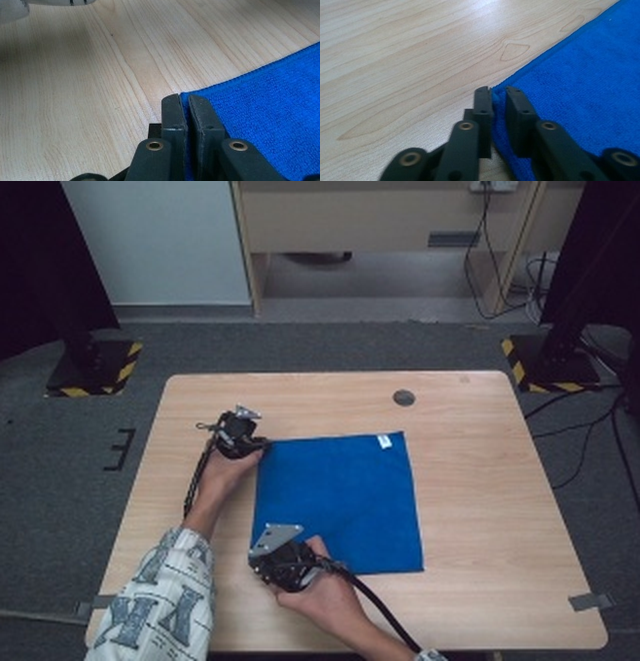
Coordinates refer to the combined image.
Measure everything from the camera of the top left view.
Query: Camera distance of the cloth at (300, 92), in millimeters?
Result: 121 mm
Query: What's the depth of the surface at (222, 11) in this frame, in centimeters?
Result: 17.9 cm
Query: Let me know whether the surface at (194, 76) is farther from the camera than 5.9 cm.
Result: yes
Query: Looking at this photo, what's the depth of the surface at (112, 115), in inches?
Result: 5.2 in
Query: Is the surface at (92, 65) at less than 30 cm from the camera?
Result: yes
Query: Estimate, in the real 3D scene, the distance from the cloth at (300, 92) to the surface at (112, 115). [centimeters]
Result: 11.4 cm
